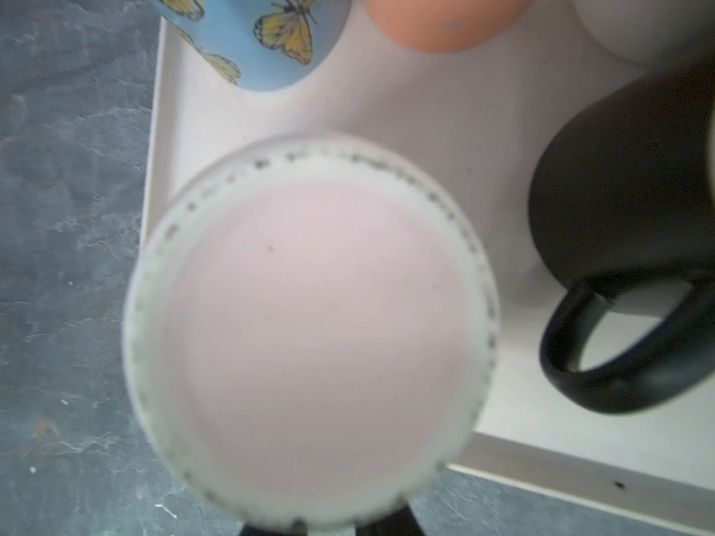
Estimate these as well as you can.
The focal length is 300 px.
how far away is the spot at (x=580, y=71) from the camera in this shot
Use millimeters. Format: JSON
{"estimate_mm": 136}
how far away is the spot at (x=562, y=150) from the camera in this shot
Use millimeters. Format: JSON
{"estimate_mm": 122}
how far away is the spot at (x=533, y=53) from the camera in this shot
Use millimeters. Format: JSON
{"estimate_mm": 138}
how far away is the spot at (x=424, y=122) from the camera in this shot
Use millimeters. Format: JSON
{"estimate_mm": 143}
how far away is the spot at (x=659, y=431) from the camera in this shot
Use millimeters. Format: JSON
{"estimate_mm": 139}
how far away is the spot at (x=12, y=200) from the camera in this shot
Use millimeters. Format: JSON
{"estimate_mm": 173}
